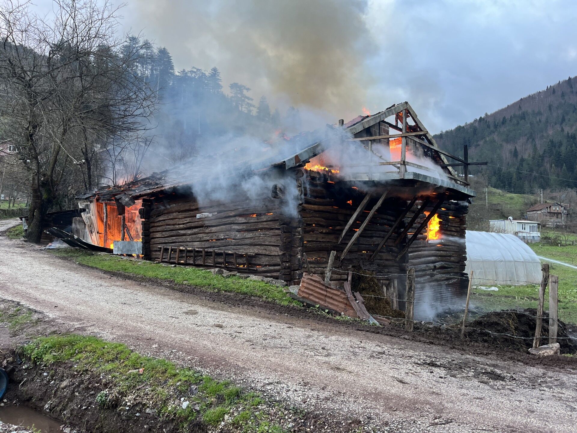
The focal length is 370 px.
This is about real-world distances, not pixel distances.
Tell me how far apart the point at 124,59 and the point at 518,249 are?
24.9 m

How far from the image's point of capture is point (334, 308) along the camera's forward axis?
30.1ft

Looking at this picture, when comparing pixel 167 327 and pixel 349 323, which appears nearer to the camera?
pixel 167 327

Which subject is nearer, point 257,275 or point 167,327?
point 167,327

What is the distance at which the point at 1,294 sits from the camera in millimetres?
8555

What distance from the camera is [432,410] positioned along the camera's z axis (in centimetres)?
404

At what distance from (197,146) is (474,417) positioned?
90.1 ft

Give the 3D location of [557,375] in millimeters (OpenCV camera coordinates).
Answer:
(3908, 2312, 5383)

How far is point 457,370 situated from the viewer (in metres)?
5.38

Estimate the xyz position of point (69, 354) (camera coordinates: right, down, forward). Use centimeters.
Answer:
(-329, 208, 556)

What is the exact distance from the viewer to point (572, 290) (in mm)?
18062

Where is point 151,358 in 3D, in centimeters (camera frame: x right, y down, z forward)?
(-197, 204, 534)

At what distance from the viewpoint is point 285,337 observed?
6.64 m

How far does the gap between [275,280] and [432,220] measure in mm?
9374

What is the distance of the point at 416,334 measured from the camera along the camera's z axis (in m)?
7.71

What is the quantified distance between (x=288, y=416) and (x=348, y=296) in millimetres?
5580

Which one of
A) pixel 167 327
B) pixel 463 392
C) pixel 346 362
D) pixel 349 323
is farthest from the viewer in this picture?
pixel 349 323

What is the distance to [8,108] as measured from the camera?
1466 cm

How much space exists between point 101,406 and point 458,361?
17.1 ft

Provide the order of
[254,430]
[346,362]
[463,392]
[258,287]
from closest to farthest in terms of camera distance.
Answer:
[254,430], [463,392], [346,362], [258,287]

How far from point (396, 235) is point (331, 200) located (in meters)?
3.70

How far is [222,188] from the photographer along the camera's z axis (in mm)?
12555

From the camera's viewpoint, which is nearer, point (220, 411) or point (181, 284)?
point (220, 411)
